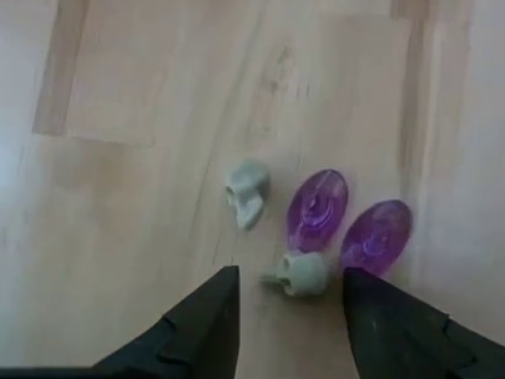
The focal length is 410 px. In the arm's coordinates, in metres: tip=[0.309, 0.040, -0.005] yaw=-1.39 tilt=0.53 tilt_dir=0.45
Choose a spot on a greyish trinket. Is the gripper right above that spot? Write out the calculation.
Greyish trinket: pixel (304, 276)
Where the gripper would land: (294, 285)
Gap right in the picture ≈ 0.003 m
Gap up in the picture ≈ 0.002 m
Picture right, in the arm's axes = (cos(yaw), sin(yaw)) = (cos(-1.39), sin(-1.39)) = (0.180, -0.984)
Picture up, in the arm's axes = (-sin(yaw), cos(yaw)) = (0.984, 0.180)
Move = gap right * picture right + gap up * picture up = 0.003 * (0.180, -0.984) + 0.002 * (0.984, 0.180) = (0.003, -0.003) m
New position = tip + move = (0.309, 0.040) + (0.003, -0.003) = (0.312, 0.037) m
Length of the move = sqrt(0.003^2 + (-0.003)^2) = 0.004 m
Lined up (within 0.02 m)? 0.004 < 0.02, so yes
